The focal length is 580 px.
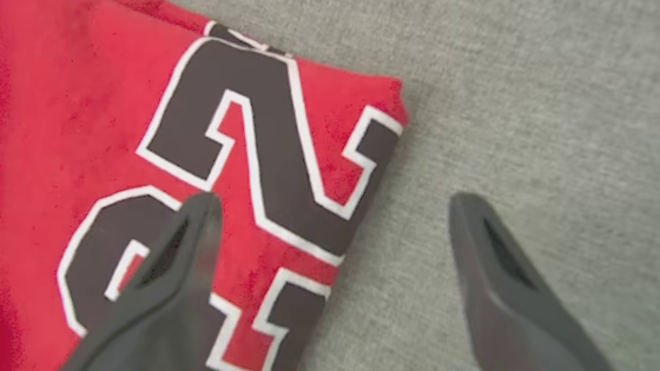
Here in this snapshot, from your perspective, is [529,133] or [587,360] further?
[529,133]

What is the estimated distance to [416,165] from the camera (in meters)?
0.161

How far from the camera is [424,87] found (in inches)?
6.43

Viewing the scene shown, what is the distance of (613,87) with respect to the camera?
0.145m

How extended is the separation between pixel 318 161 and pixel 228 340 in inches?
1.98

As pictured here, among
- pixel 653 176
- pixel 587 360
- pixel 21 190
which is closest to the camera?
pixel 587 360

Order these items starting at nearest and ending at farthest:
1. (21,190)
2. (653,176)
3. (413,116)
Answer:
(653,176) → (413,116) → (21,190)

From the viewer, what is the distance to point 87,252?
16.4 centimetres

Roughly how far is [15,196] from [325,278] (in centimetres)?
10.8

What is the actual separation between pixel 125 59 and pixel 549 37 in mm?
123

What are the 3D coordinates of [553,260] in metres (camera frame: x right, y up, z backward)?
(0.056, -0.019, -0.144)

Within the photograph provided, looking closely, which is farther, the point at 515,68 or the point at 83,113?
the point at 83,113

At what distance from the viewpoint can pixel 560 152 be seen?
147 millimetres

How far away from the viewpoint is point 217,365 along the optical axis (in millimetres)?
145

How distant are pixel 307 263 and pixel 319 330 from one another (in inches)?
1.15

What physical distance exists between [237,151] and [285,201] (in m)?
0.020

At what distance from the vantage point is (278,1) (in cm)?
18.7

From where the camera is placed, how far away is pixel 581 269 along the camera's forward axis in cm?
14.2

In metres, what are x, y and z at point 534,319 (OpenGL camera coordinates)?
(0.028, -0.018, -0.079)

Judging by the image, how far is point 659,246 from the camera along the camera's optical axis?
136 millimetres

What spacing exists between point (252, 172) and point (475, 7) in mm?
78

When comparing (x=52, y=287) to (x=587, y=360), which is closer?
(x=587, y=360)

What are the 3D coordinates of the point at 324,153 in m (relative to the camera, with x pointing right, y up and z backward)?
(-0.002, 0.008, -0.146)
